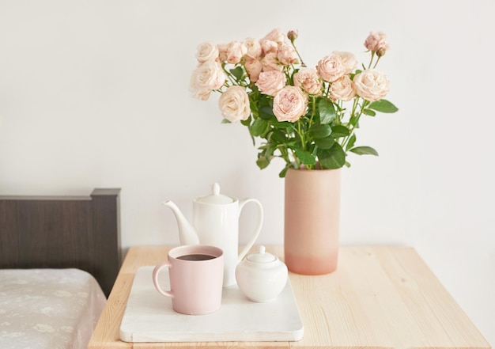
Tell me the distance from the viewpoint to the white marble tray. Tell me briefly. It's roughly 4.6 ft from the lens.
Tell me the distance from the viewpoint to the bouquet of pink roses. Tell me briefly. Depth: 4.9 ft.
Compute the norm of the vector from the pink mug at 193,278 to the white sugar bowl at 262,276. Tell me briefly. ~0.4 ft
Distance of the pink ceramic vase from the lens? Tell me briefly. 5.4 ft, roughly.
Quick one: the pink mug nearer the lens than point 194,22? Yes.
